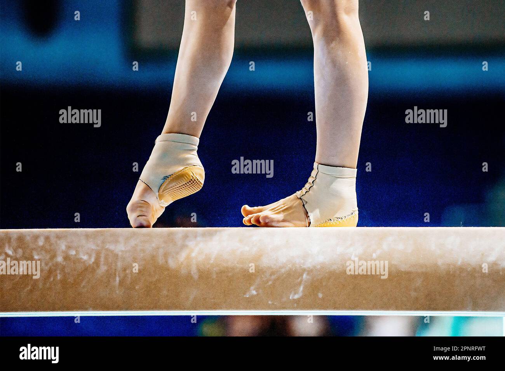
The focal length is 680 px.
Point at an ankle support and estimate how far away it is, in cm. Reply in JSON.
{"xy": [173, 168], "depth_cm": 132.6}
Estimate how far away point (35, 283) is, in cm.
110.2
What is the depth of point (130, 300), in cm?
109.6
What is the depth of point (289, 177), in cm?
195.9
